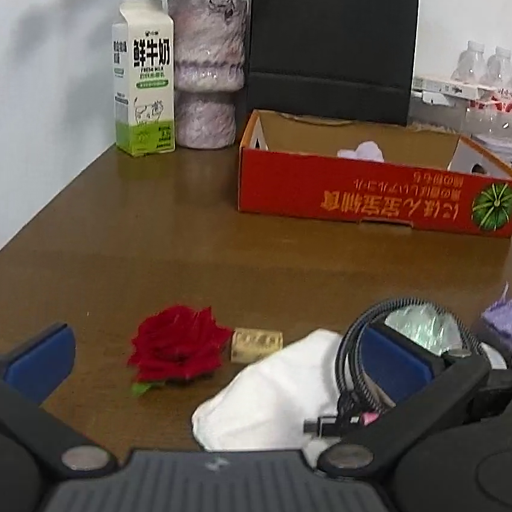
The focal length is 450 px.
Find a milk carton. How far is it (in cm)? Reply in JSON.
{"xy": [146, 33], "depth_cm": 60.3}
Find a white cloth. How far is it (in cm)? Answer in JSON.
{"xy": [263, 409], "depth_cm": 21.4}
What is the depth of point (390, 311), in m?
0.237
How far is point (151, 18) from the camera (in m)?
0.609
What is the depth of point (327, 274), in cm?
37.5
